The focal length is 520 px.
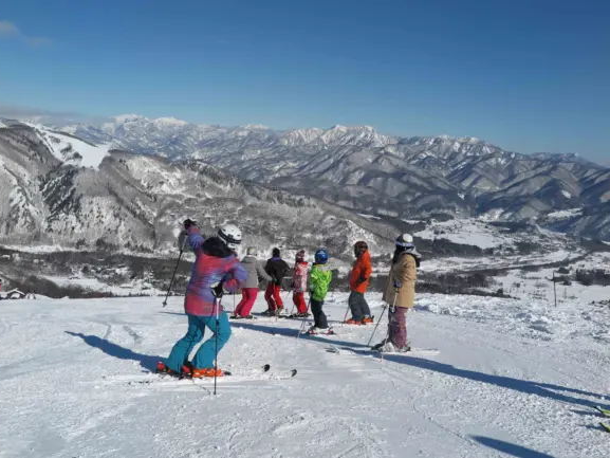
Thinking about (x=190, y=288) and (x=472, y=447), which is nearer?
(x=472, y=447)

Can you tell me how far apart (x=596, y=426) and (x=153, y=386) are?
17.6 ft

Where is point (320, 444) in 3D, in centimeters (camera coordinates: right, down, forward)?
(15, 208, 503)

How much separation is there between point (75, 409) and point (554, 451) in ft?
16.7

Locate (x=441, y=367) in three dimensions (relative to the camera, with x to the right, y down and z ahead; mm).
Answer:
(2294, 2337, 8816)

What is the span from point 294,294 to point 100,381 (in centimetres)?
915

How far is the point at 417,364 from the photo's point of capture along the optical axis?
8.96 m

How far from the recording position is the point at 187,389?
679 cm

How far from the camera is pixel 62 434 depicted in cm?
504

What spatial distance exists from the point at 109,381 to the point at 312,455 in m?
3.49

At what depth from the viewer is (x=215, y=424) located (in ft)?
17.9

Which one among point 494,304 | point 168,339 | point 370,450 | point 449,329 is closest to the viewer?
point 370,450

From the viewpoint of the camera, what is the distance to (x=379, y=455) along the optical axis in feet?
15.9

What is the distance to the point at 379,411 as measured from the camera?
20.2 feet

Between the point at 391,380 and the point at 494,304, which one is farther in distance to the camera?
the point at 494,304

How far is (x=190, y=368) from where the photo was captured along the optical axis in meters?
7.42

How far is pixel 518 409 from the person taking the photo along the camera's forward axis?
649 cm

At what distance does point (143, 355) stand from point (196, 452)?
4764mm

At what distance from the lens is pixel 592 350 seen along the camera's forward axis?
10.5 m

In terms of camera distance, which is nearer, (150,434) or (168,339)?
(150,434)

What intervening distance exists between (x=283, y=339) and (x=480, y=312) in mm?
8084

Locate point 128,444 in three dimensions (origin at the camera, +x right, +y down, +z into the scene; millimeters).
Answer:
(-1660, 2029, 4855)

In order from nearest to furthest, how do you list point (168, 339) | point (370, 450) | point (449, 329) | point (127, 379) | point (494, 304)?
point (370, 450)
point (127, 379)
point (168, 339)
point (449, 329)
point (494, 304)
